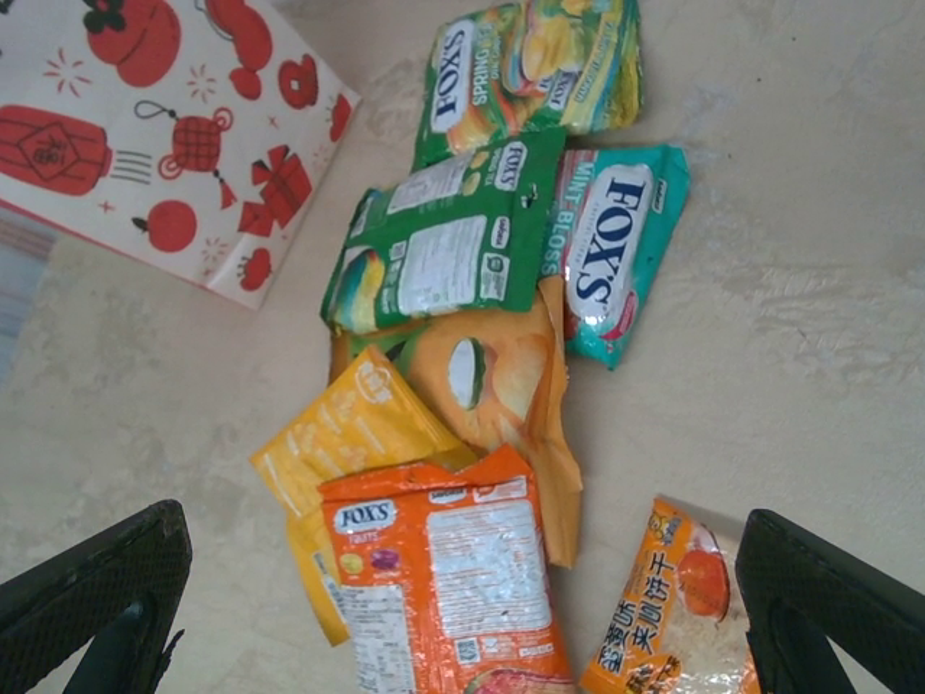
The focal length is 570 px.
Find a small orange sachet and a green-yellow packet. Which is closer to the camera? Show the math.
Small orange sachet: pixel (672, 607), depth ≈ 26.8 cm
Green-yellow packet: pixel (529, 65), depth ≈ 37.9 cm
Depths: 26.8 < 37.9
Answer: small orange sachet
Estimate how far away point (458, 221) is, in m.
0.348
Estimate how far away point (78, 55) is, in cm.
33.5
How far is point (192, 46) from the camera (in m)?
0.377
